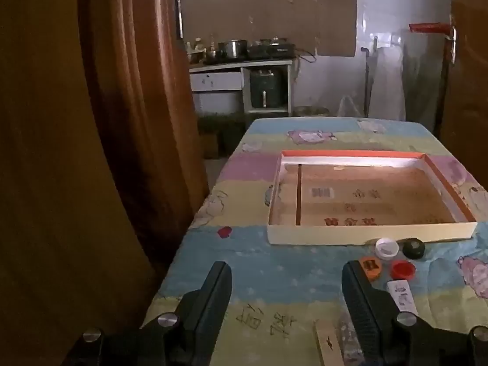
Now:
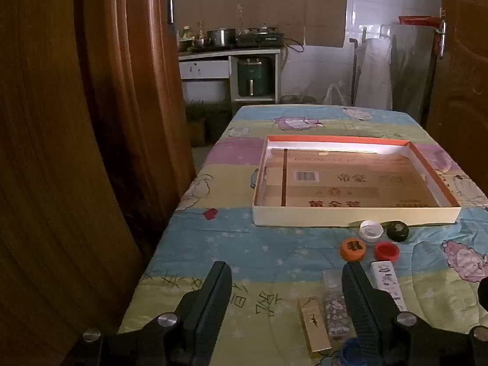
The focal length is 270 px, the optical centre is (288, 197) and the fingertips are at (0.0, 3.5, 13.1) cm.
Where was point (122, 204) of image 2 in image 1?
[134, 223]
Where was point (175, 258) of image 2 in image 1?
[188, 277]
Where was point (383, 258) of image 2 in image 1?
[399, 277]
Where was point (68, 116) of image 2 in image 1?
[75, 133]
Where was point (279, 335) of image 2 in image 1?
[294, 358]
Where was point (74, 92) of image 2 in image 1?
[81, 108]
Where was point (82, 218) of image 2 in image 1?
[93, 238]
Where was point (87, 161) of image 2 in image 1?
[97, 180]
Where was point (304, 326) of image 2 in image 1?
[319, 348]
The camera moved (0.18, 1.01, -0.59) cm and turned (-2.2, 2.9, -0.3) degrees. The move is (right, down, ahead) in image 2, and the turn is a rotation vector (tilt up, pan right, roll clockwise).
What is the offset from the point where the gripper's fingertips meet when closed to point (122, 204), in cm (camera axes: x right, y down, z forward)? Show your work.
Match in image 1: (134, 223)
Lens distortion: too large to triangulate
Depth ≈ 28.8 cm
Right of the camera ≈ -20.5 cm
Down from the camera ≈ 0.9 cm
From the fingertips = (right, down, depth) - fingertips = (-20.5, 0.9, 28.8) - (0.0, 3.5, 13.1) = (-20.5, -2.6, 15.7) cm
Is that point where the fingertips would close? no
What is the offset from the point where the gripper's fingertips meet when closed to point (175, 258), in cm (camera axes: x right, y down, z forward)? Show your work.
Match in image 1: (188, 277)
Lens distortion: too large to triangulate
Depth ≈ 30.3 cm
Right of the camera ≈ -13.8 cm
Down from the camera ≈ 7.4 cm
From the fingertips = (right, down, depth) - fingertips = (-13.8, 7.4, 30.3) - (0.0, 3.5, 13.1) = (-13.8, 3.9, 17.2) cm
Is that point where the fingertips would close? no
